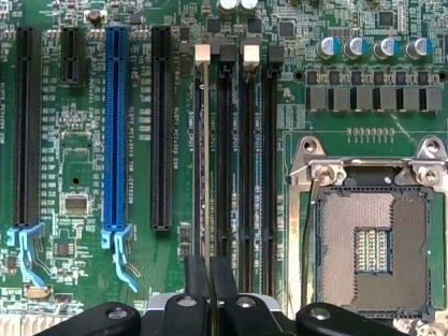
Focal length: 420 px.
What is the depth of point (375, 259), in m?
0.19
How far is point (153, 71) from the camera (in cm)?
19.2
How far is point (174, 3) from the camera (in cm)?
19.8
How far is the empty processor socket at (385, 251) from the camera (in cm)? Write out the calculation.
Physical span ≈ 4.7 cm
Edge pixels: (320, 251), (424, 251)
Span in pixels = 424 - 320 = 104 px
Depth = focal length * physical span / span in pixels = 420 * 4.7 / 104 = 19.0 cm
